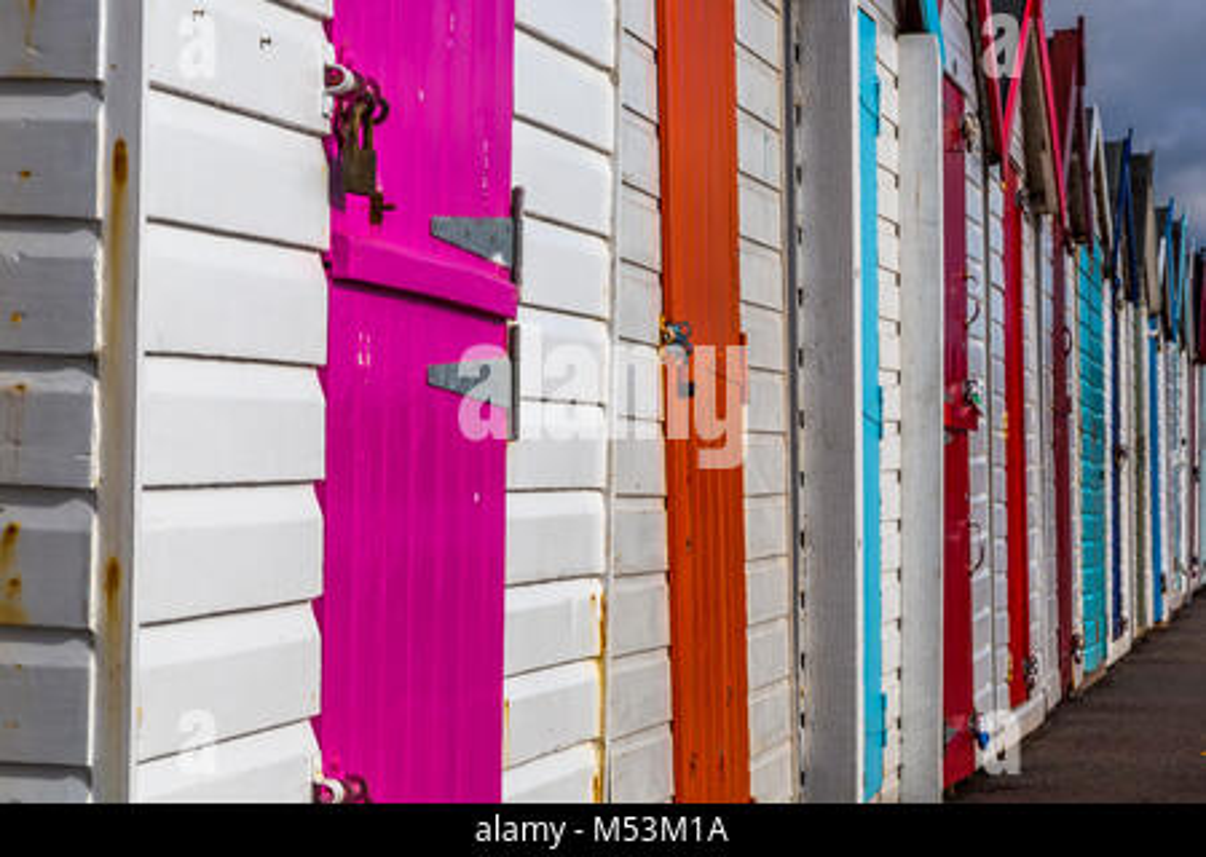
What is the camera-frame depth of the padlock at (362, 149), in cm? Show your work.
Edge pixels: (355, 100), (360, 196)
True span parallel to the image plane ≈ 18.7 cm
Span in pixels = √((360 − 355)² + (196 − 100)²) = 96 px
Focal length ≈ 1580 px
Distance = focal length × true span ÷ span in pixels = 1580 × 18.7 ÷ 96 = 307.8 cm
